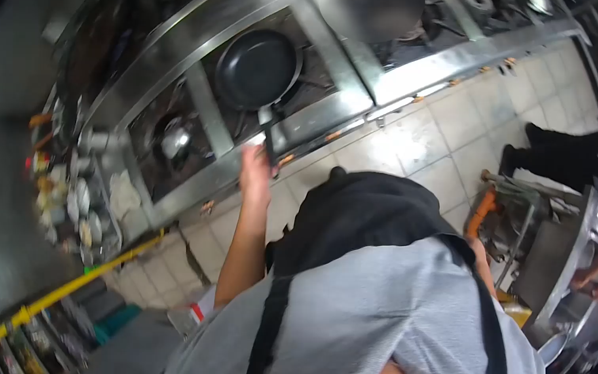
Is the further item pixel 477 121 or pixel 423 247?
pixel 477 121

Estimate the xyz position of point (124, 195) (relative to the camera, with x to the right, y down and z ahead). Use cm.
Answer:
(-59.3, 2.5, 66.7)

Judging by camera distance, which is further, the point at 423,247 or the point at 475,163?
the point at 475,163

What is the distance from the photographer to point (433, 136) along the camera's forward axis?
1.166 metres

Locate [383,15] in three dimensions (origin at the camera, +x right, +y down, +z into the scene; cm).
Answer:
(20.9, -45.5, 49.8)

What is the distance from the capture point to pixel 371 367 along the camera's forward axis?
0.122 metres

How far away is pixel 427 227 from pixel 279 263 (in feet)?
0.546

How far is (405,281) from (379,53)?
540 mm

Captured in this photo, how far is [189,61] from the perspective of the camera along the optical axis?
0.583 meters

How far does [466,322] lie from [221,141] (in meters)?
0.627

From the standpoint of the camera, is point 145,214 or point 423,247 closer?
point 423,247

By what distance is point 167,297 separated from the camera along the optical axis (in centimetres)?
165.4

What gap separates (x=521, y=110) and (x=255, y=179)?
1625mm

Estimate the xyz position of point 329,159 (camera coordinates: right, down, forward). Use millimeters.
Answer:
(158, -147, 1280)

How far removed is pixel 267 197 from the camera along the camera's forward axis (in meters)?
0.508

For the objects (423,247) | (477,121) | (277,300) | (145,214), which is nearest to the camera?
(277,300)

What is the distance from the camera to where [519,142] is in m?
1.031

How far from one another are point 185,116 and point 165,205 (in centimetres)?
28.3

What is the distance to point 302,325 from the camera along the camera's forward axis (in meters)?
0.175

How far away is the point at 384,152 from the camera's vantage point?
1231 millimetres

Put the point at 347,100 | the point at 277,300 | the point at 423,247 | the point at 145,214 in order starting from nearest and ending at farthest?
the point at 277,300 < the point at 423,247 < the point at 347,100 < the point at 145,214

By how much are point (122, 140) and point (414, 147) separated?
135.2 cm

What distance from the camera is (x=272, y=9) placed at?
53.7cm
